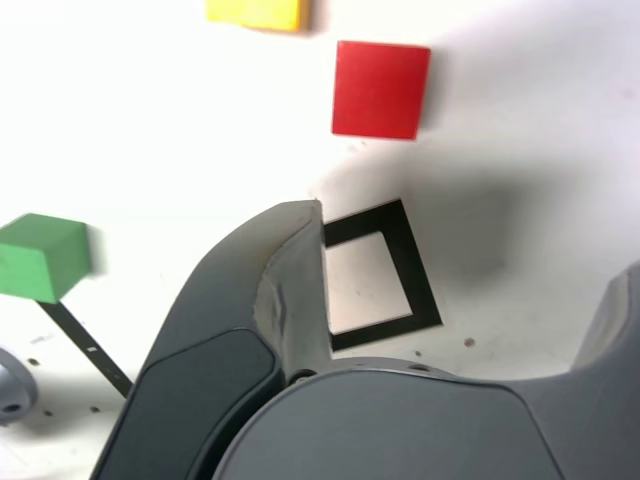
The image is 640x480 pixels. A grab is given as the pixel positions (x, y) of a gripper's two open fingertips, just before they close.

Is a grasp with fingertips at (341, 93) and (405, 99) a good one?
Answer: No

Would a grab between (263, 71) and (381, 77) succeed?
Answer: No

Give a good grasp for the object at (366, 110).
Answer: [[313, 78], [435, 93]]

